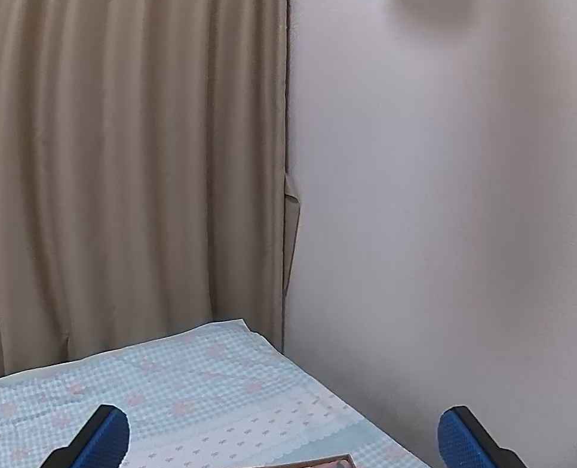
Which is closer to where the photo was taken from, the point at (551,114) or the point at (46,392)?
Answer:
the point at (551,114)
I'd like the distance from the camera to the point at (232,180). No need to be exact.
Answer:
114 centimeters
Please identify which of the point at (163,270) and the point at (395,186) is nearest the camera.
Answer:
the point at (395,186)
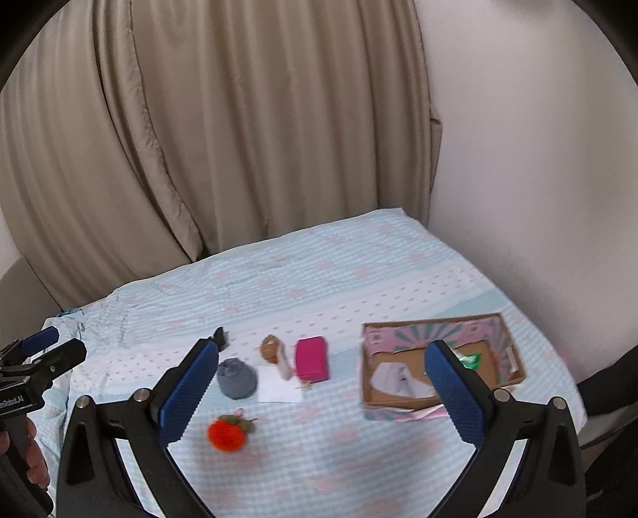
Which is closer to where the photo was taken from, the point at (180,219) or the point at (154,138)?
Answer:
the point at (154,138)
I'd like the distance from the camera to the point at (518,222). No need to be exact.
Answer:
58 centimeters
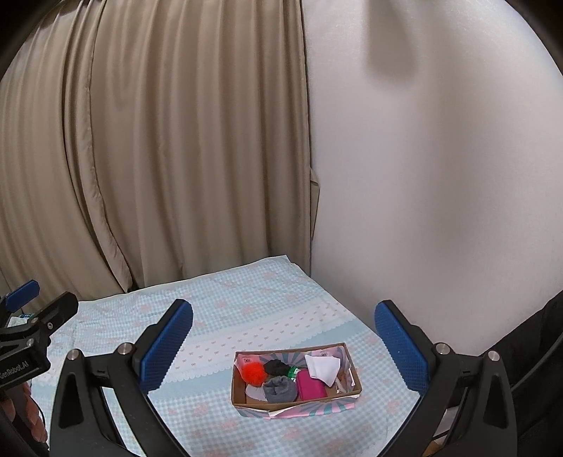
Which is closer to where the photo was taken from, the point at (374,192) or the point at (275,421)?
Answer:
the point at (275,421)
I'd like the distance from the camera to the point at (310,178). No need to be exact.
Answer:
106 centimeters
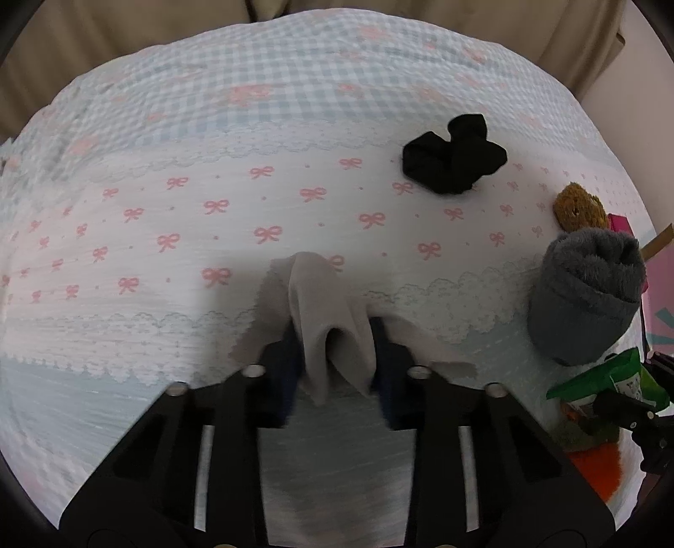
Which is closer to where the photo was taken from, the point at (421,138) or the point at (359,385)?
Answer:
the point at (359,385)
I'd like the distance from the camera to the point at (329,467). No need to be exact.
Answer:
9 centimeters
